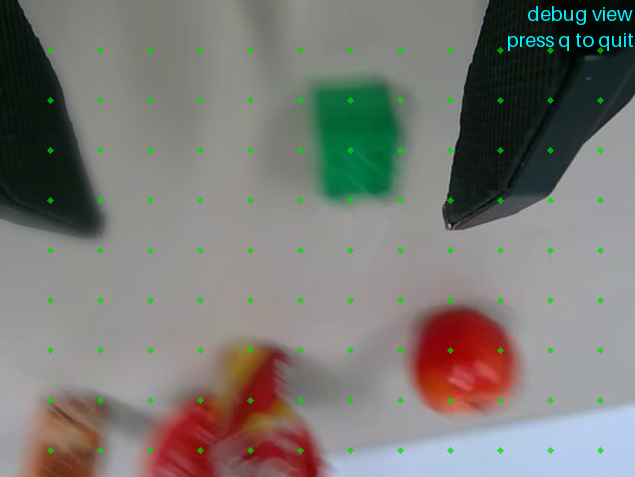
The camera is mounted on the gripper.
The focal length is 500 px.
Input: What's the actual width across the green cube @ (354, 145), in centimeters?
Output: 3.2
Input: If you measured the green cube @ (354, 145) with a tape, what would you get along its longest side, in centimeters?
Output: 4.9
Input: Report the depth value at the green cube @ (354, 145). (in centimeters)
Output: 18.4
